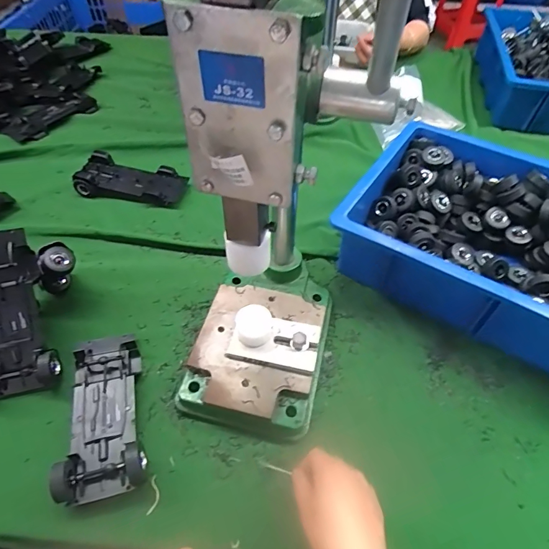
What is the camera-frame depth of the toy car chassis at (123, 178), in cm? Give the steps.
Edges: (74, 172), (187, 186)
Physical size across the view ≈ 20.3 cm
Size in pixels = sqrt((187 - 74)^2 + (186 - 172)^2) = 114 px
Focal length ≈ 400 px
Distance = focal length * physical size / size in pixels = 400 * 20.3 / 114 = 71.2 cm
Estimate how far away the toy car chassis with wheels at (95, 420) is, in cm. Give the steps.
Edges: (98, 340), (98, 501)
Physical size across the view ≈ 18.3 cm
Size in pixels = 501 - 340 = 161 px
Distance = focal length * physical size / size in pixels = 400 * 18.3 / 161 = 45.5 cm
